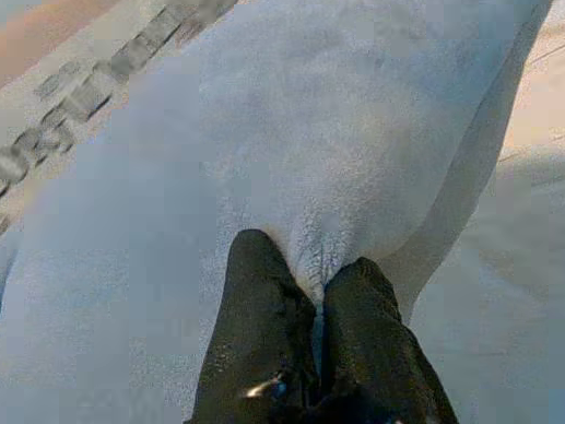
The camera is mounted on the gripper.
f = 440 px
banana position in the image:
Not in the image
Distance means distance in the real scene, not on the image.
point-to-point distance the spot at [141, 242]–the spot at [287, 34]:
8.5 centimeters
